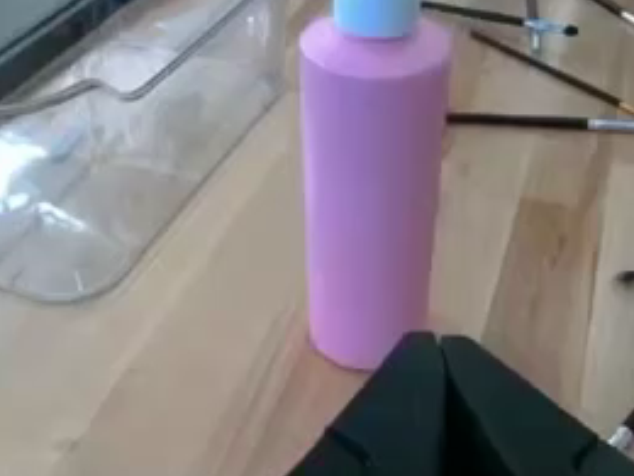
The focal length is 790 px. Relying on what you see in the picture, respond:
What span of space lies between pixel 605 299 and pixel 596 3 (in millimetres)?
337

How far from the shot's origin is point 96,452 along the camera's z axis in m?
0.30

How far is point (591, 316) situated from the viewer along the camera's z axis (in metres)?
0.34

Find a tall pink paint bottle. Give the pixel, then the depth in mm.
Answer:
(374, 169), 264 mm

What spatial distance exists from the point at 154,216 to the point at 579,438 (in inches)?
13.81

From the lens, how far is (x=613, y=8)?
0.59m

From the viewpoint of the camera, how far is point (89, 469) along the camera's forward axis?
290mm

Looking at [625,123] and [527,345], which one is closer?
[527,345]

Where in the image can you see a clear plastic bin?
[47,93]

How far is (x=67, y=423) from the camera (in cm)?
30.7

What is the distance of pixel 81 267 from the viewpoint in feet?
1.24

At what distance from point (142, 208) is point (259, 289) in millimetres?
89

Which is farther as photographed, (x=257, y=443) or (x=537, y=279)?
(x=537, y=279)

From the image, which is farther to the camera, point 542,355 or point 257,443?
point 542,355

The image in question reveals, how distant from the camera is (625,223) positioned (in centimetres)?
39.2

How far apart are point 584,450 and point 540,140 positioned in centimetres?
40.7

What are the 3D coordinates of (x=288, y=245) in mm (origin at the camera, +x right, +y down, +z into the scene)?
(-13, 4, 386)

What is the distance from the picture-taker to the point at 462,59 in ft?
1.75

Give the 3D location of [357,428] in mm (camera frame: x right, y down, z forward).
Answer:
(4, 18, 76)
